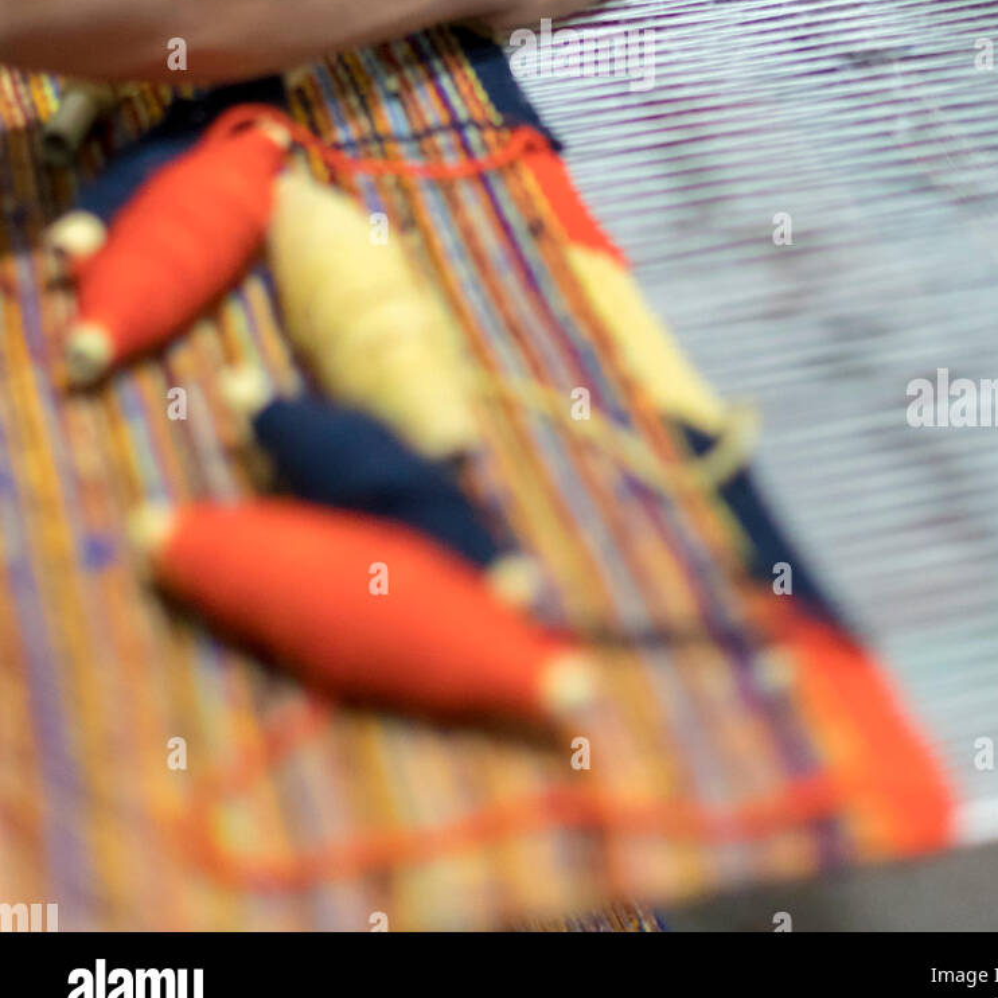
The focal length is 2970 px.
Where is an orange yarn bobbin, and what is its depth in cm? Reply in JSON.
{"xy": [361, 608], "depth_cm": 92.8}
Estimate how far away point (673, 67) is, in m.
1.24
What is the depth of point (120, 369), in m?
1.05
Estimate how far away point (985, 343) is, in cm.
106.8
